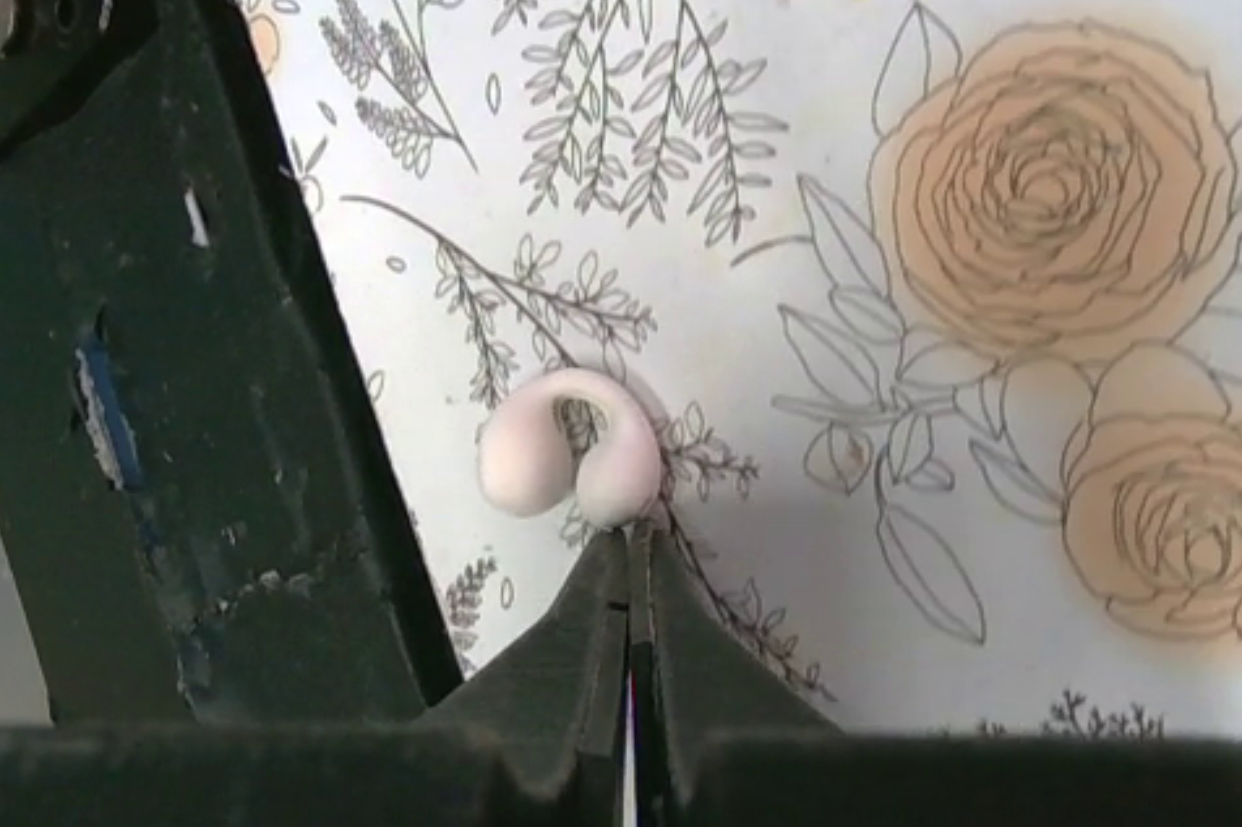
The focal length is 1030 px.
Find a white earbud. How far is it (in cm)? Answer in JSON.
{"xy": [528, 463], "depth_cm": 15.4}
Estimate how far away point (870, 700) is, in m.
0.139
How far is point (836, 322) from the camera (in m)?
0.135
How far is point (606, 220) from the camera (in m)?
0.151
